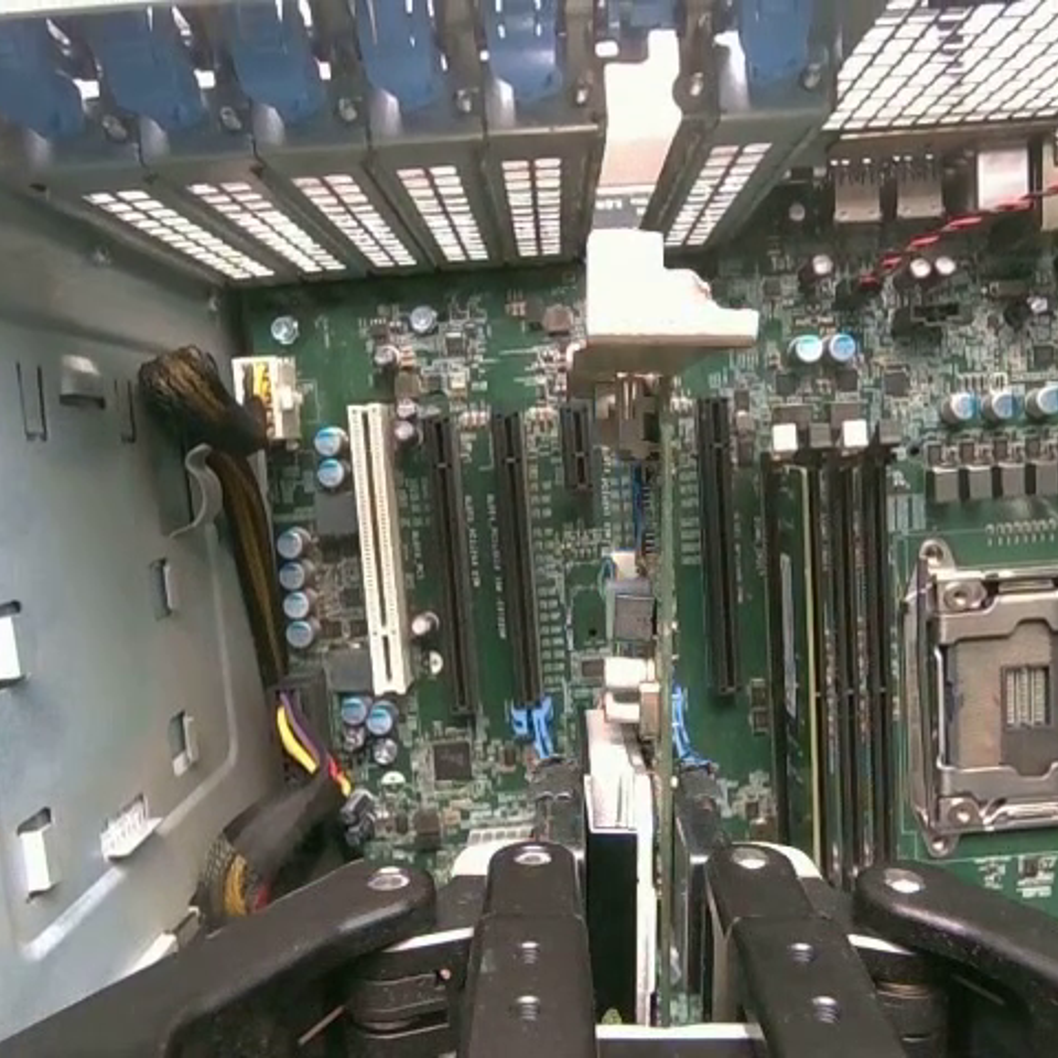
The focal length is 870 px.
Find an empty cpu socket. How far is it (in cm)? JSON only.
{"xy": [1028, 695], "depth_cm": 27.1}
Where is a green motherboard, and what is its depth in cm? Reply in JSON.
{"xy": [750, 660], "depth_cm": 27.1}
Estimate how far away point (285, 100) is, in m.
0.142
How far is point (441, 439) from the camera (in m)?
0.257
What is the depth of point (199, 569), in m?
0.231
